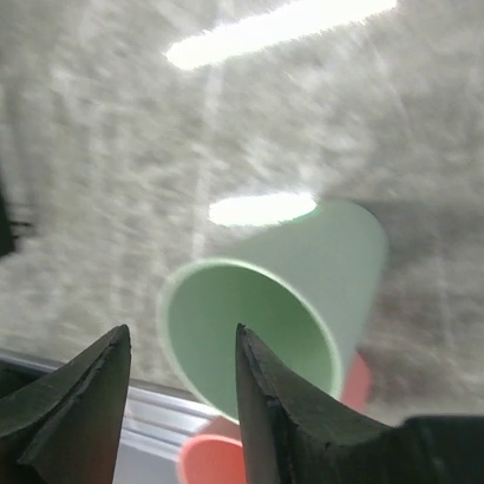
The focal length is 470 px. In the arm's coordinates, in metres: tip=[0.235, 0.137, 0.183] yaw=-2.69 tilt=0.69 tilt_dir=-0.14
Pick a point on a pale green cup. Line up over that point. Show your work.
Pale green cup: pixel (299, 282)
Spot straight below the gripper: (308, 234)
Gap right in the picture ≈ 0.018 m
Gap up in the picture ≈ 0.003 m
Picture right, in the arm's axes = (cos(yaw), sin(yaw)) = (cos(-2.69), sin(-2.69)) = (-0.900, -0.436)
Picture up, in the arm's axes = (-sin(yaw), cos(yaw)) = (0.436, -0.900)
Move = gap right × picture right + gap up × picture up = 0.018 × (-0.900, -0.436) + 0.003 × (0.436, -0.900) = (-0.015, -0.011) m
Target = tip + move = (0.235, 0.137) + (-0.015, -0.011) = (0.220, 0.126) m
Length of the move = √((-0.015)² + (-0.011)²) = 0.019 m
Lined up already (within 0.02 m)? 0.019 < 0.02, so yes
